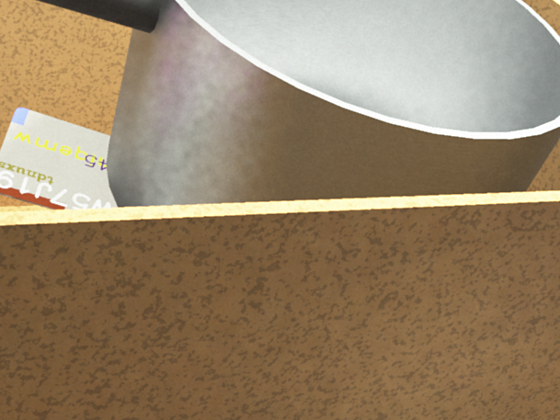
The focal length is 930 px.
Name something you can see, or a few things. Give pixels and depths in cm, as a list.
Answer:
- pot (348, 52): 44.9 cm

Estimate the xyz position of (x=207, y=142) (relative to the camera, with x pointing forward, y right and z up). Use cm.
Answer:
(30.7, -2.4, 2.2)

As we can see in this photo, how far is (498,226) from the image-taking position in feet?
0.87

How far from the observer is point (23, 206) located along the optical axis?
56.1 centimetres

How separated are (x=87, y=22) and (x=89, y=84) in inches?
1.51

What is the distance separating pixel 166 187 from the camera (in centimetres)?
32.9

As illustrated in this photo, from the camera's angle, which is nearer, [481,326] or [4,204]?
[481,326]

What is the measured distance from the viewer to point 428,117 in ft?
1.45

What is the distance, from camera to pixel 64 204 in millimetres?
373

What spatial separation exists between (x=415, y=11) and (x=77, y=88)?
0.20 metres

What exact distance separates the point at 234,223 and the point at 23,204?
36.5 centimetres

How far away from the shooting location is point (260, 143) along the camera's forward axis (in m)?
0.30

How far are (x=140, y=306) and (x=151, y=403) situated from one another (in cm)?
3.8

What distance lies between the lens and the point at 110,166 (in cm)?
36.8

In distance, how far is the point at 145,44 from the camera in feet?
1.06

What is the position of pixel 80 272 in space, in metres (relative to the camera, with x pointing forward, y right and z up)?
(0.216, -0.046, -0.015)
